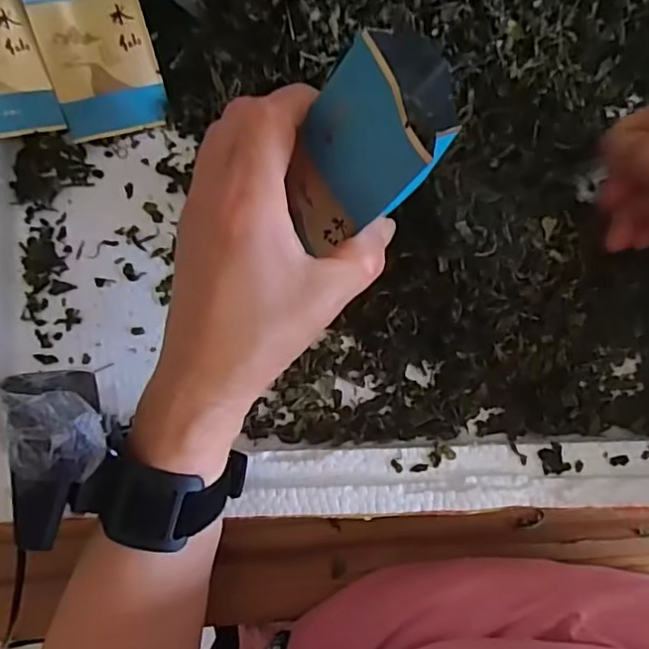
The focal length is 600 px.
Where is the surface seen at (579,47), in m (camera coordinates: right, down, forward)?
(0.132, -0.143, 0.308)

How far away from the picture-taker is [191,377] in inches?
9.68

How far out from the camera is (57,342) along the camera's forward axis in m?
0.33

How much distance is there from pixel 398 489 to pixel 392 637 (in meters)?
0.07

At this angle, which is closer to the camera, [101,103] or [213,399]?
[213,399]

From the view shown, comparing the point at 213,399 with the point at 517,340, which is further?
the point at 517,340

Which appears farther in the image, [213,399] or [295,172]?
[295,172]

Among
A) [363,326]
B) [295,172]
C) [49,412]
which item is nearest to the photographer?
[49,412]

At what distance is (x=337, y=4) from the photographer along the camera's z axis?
283 mm

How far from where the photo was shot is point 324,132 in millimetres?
251

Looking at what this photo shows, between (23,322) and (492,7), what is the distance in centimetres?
28.8

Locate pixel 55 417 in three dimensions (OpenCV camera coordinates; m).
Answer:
(-0.105, 0.037, 0.240)

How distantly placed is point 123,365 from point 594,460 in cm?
25.0

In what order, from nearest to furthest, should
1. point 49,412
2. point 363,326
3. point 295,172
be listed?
1. point 49,412
2. point 295,172
3. point 363,326

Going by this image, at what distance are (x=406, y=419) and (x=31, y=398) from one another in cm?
17.7

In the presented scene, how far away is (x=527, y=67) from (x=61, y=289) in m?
0.27

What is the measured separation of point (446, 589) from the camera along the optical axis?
30.5cm

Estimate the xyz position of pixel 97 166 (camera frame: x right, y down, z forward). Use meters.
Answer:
(-0.126, -0.088, 0.343)

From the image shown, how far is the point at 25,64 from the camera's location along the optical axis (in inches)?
12.70

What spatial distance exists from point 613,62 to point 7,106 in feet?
1.05

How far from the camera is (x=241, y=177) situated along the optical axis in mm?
232

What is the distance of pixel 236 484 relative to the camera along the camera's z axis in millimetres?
281

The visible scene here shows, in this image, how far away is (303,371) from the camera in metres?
0.32
